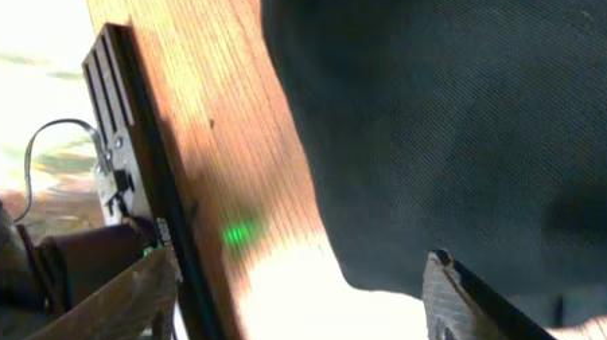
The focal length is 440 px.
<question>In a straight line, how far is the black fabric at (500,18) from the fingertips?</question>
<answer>0.127 m</answer>
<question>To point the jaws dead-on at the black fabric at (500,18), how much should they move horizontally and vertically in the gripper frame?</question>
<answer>right 0.075 m, up 0.040 m</answer>
